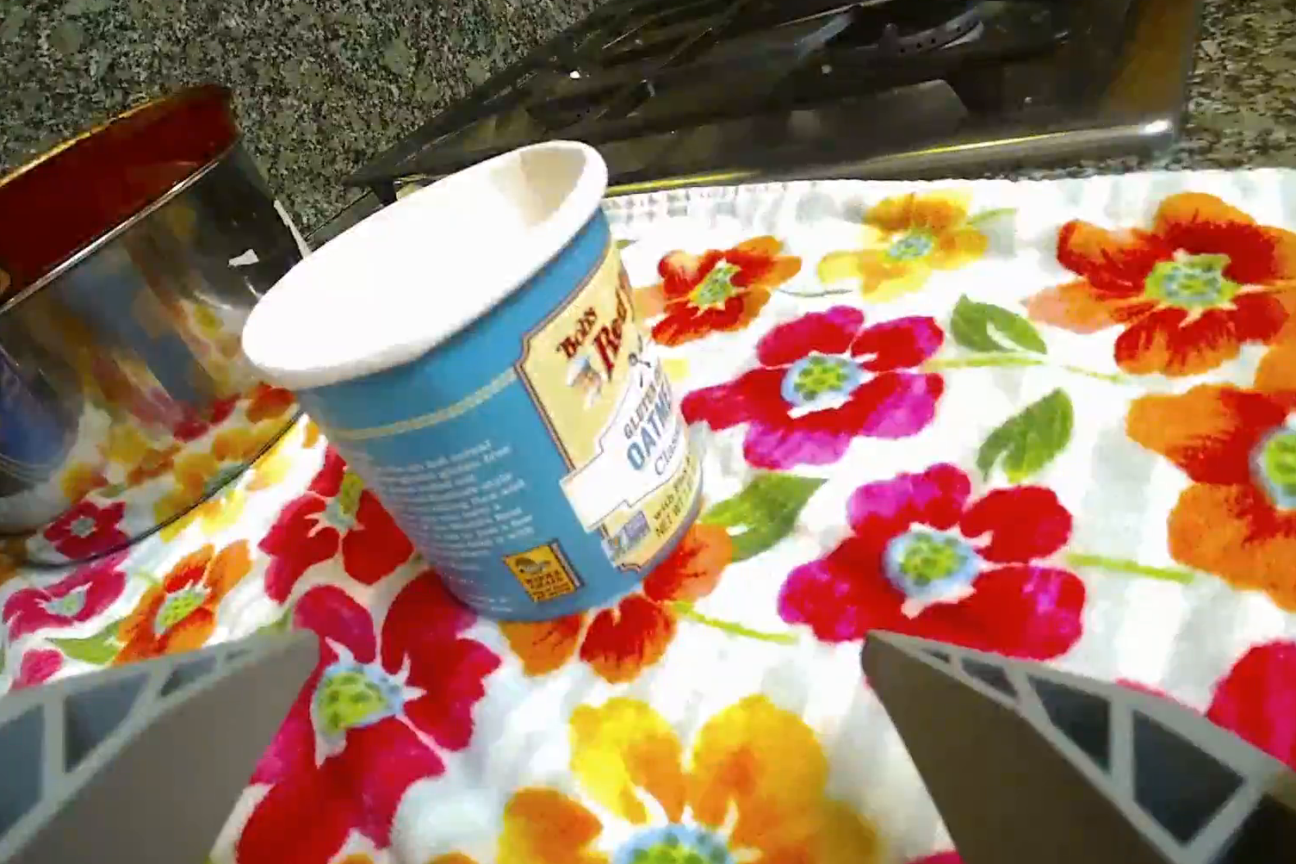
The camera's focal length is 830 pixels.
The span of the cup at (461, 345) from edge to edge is 6.8 centimetres.
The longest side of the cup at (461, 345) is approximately 11.1 centimetres.
